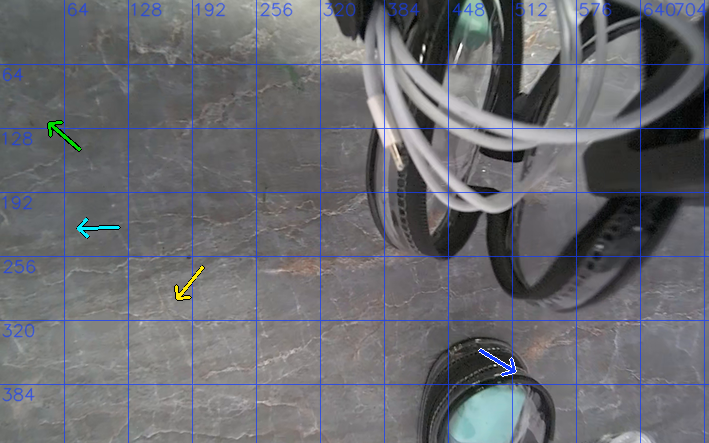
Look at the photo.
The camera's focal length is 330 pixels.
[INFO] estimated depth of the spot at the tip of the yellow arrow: 206 millimetres.
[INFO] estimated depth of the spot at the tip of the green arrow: 183 millimetres.
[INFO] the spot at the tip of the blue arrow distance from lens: 191 millimetres.
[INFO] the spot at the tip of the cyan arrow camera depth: 195 millimetres.
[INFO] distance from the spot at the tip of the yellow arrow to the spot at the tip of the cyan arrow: 59 millimetres.
